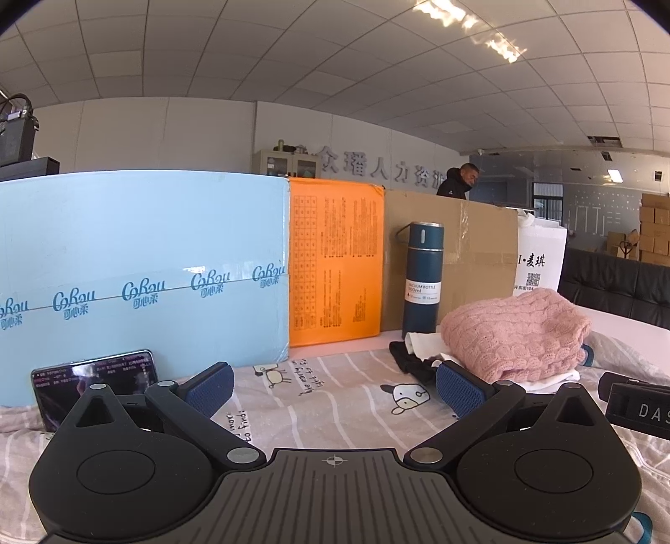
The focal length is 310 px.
[INFO] dist the vacuum bottle located at <421, 280> to the spot at <260, 376> (cm): 31.8
[INFO] which nearer the spot at <230, 103> or the spot at <543, 328>: spot at <543, 328>
[INFO] 3D dist the spot at <421, 59> to the spot at <223, 120> (cm): 257.8
[INFO] depth at the printed board located at <335, 260> (cm): 54.2
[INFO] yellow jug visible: 0
[INFO] closer one (the cardboard box located at <452, 260>, the spot at <325, 135>): cardboard box located at <452, 260>
